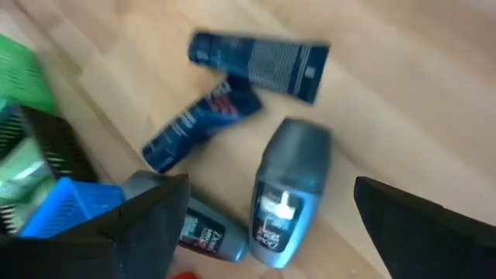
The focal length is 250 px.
<question>how much sideways and how much vertical for the gripper to target the dark grey bottle at (214, 235)
a: 4 centimetres to the left / 8 centimetres down
b: 4 centimetres to the left / 8 centimetres up
c: 4 centimetres to the right / 8 centimetres up
d: 4 centimetres to the right / 8 centimetres down</question>
<answer>a</answer>
<question>from the fingertips, is the grey roll-on bottle at (291, 173) under 3 centimetres away
a: No
b: Yes</question>
<answer>a</answer>
<question>How far is the dark grey bottle at (214, 235) beyond where the jaws currently end, along the gripper axis?
a: 60 centimetres
b: 29 centimetres
c: 14 centimetres
d: 6 centimetres</question>
<answer>d</answer>
